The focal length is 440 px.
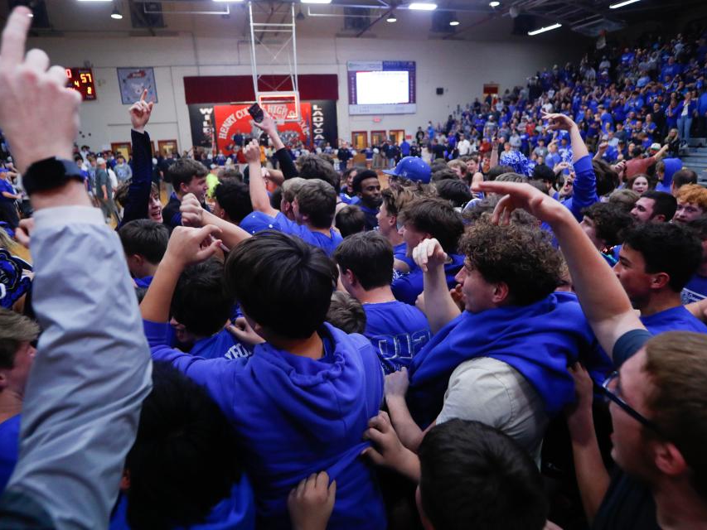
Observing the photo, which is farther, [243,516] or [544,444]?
[544,444]

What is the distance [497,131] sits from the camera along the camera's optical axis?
18818 mm

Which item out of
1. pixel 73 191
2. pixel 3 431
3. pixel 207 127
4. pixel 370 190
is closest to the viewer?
pixel 73 191

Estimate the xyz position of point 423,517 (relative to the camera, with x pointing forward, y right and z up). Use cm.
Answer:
(108, 17, -63)

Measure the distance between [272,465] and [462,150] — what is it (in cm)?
1886

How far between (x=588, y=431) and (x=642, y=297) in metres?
0.73

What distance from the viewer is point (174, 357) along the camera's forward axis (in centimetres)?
127

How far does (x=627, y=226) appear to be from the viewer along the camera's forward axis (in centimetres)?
283

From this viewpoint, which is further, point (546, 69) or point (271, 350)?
point (546, 69)

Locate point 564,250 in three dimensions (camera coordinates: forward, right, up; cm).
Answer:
(132, 64, 4)

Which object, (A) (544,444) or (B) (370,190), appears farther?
(B) (370,190)

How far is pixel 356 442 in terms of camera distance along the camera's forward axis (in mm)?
1312

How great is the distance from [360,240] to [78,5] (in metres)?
20.5

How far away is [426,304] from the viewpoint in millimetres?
1970

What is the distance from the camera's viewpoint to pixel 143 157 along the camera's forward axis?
298 centimetres

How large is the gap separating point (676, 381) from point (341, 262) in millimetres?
1507

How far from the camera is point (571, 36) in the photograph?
2236 cm

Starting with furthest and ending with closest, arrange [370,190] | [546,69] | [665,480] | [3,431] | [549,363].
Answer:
[546,69]
[370,190]
[549,363]
[3,431]
[665,480]

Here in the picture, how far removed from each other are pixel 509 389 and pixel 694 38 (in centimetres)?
1977

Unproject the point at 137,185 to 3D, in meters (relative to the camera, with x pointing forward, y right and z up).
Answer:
(3.03, -1.49, 0.55)

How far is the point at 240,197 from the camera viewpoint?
3.59 metres

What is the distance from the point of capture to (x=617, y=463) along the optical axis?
39.3 inches

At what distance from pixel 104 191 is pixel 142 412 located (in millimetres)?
12733
